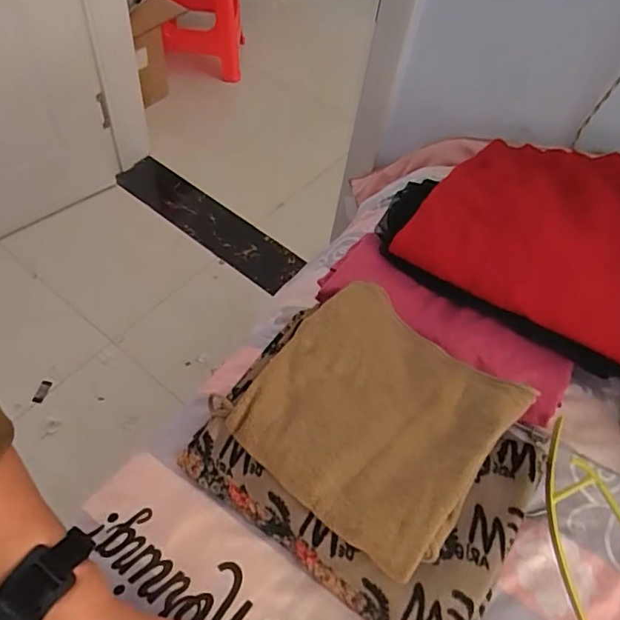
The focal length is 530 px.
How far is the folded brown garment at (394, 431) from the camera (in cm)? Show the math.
Opposite edges: (214, 400), (440, 551)
Real span: about 24.3 cm
Span in pixels = sqrt((440 - 214)^2 + (551 - 400)^2) = 272 px
Depth = focal length * real span / span in pixels = 530 * 24.3 / 272 = 47.3 cm
